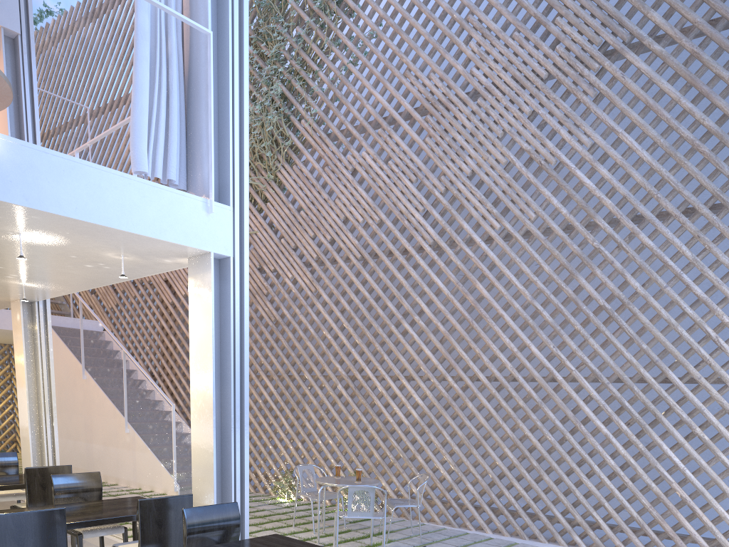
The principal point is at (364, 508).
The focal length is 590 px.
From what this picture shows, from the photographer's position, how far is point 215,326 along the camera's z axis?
214cm

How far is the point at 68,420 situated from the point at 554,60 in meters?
4.37

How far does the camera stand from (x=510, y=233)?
3188 millimetres

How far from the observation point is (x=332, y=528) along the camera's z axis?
11.3ft

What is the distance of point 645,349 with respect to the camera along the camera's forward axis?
9.41 ft

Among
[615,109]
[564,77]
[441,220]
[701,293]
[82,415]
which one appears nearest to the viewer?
[701,293]

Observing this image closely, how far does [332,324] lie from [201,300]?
6.50ft

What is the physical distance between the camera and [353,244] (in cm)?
381

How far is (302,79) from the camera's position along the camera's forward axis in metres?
3.87

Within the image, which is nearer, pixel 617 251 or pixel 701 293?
pixel 701 293

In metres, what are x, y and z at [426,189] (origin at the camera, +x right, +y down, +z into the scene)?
(0.51, -2.66, 4.88)

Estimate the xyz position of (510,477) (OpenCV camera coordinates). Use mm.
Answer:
(836, -181, 3362)

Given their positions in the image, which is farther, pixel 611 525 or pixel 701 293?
pixel 611 525

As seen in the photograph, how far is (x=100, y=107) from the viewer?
5316 millimetres

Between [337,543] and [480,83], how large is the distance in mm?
2672

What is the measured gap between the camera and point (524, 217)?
3.13m

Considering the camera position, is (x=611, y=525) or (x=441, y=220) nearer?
(x=611, y=525)

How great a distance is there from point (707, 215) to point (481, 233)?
2.20 metres

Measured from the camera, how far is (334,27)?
366 centimetres

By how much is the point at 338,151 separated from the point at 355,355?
4.24ft

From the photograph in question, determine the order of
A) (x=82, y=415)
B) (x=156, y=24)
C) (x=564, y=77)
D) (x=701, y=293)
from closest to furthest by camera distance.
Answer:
(x=156, y=24) < (x=701, y=293) < (x=564, y=77) < (x=82, y=415)

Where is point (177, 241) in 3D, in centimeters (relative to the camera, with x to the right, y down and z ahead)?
(-61, -88, 192)

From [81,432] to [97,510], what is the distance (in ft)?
10.7
